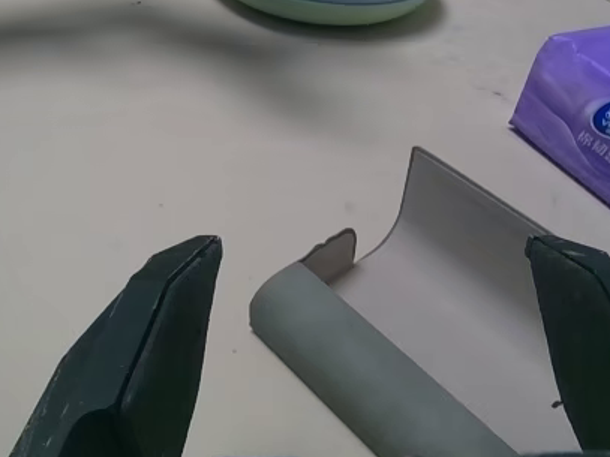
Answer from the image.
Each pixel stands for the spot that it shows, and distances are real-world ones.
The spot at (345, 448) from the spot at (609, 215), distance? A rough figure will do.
About 195 millimetres.

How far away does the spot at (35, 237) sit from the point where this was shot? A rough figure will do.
About 237 millimetres.

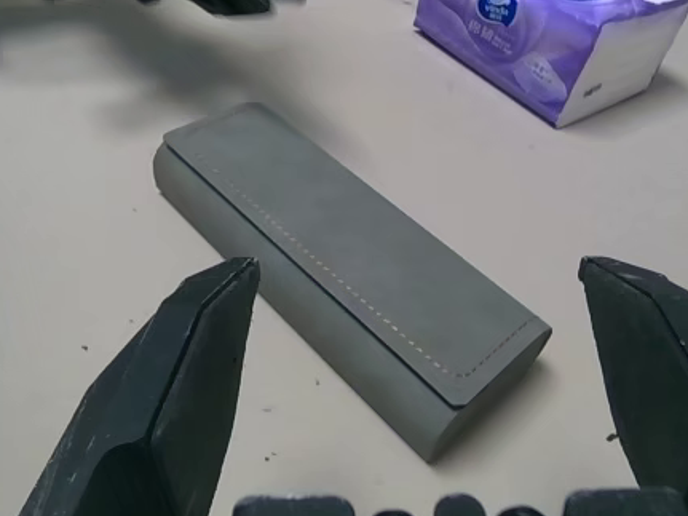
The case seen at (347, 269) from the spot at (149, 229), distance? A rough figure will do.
About 83 millimetres.

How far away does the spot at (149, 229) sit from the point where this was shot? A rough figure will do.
About 238 millimetres.

